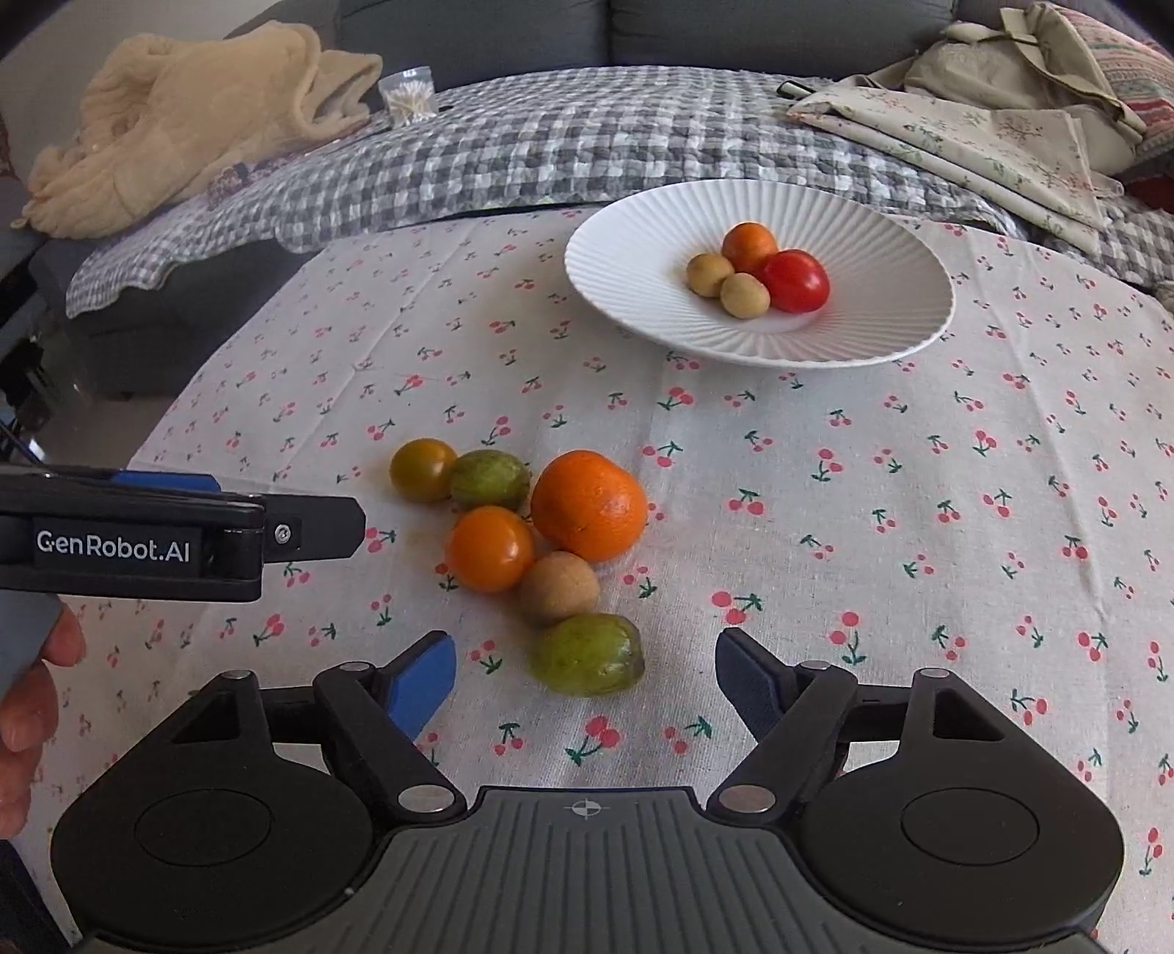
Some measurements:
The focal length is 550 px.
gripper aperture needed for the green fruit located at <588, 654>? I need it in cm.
3.7 centimeters
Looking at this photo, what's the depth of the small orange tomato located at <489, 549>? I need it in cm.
19.0 centimeters
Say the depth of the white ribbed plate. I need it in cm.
27.2 centimeters
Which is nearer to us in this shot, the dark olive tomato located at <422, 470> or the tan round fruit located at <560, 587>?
the tan round fruit
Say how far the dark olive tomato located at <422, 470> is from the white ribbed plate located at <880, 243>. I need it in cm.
29.3 centimeters
